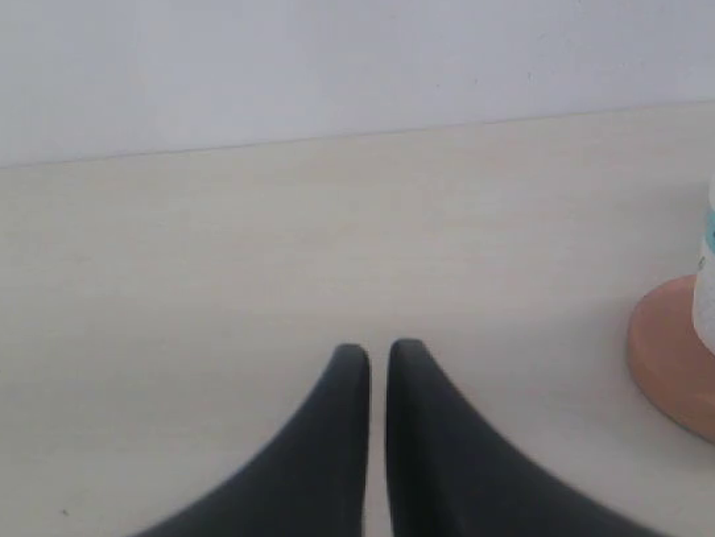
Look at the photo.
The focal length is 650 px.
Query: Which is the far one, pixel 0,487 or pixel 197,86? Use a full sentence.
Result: Comparing pixel 197,86 and pixel 0,487, the more distant object is pixel 197,86.
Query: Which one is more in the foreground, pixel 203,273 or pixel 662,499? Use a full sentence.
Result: The nearer to the camera, of pixel 203,273 and pixel 662,499, is pixel 662,499.
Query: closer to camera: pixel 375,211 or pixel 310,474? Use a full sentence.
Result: Measured from the camera, the closer of pixel 375,211 and pixel 310,474 is pixel 310,474.
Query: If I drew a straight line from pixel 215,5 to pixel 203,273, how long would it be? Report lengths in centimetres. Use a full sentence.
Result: The distance from pixel 215,5 to pixel 203,273 is 27.0 centimeters.
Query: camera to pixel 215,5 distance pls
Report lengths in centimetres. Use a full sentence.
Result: From the viewpoint of this photo, pixel 215,5 is 59.5 centimeters away.
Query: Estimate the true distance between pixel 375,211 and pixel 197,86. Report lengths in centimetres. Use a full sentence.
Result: Taking depth into account, pixel 375,211 and pixel 197,86 are 24.3 centimeters apart.
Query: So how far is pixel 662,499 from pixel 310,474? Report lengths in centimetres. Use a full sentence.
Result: As the crow flies, pixel 662,499 to pixel 310,474 is 27.1 centimeters.
